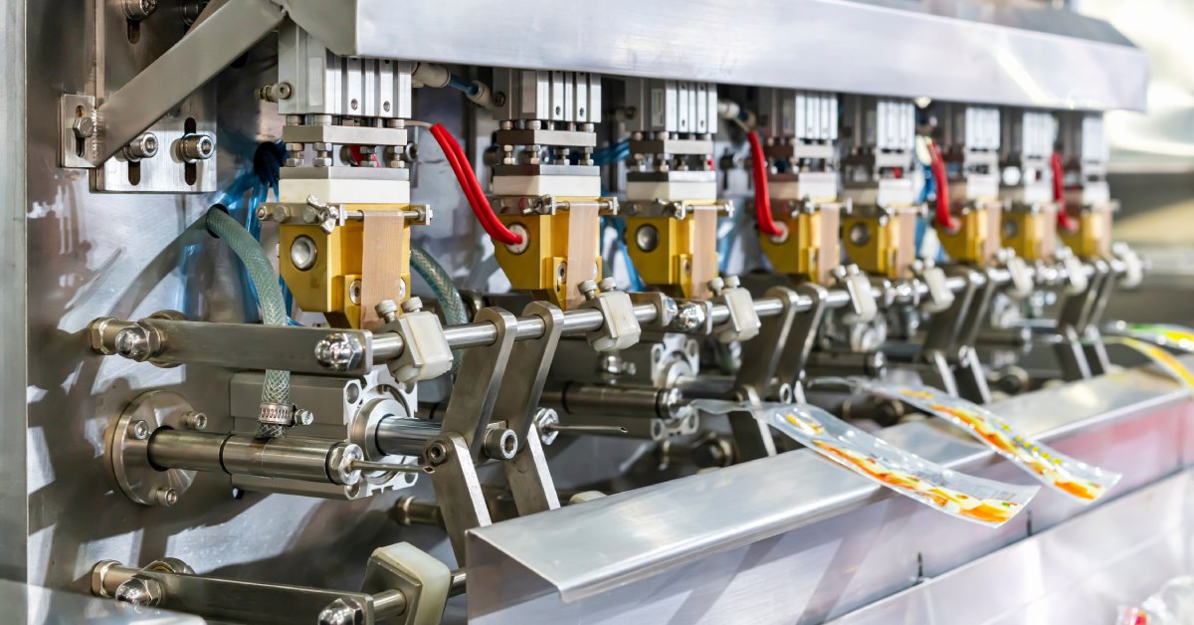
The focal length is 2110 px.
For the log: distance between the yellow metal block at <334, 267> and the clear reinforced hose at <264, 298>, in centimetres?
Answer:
About 5.0 cm.
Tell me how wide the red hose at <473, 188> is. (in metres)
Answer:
0.009 m wide.
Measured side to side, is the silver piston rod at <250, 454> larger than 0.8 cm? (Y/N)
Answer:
Y
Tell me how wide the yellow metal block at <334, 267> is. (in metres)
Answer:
It measures about 0.051 m.
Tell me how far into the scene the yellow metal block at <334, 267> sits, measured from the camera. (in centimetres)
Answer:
That's 98.5 cm.
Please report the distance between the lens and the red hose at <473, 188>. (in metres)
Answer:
Roughly 1.073 m from the viewpoint.
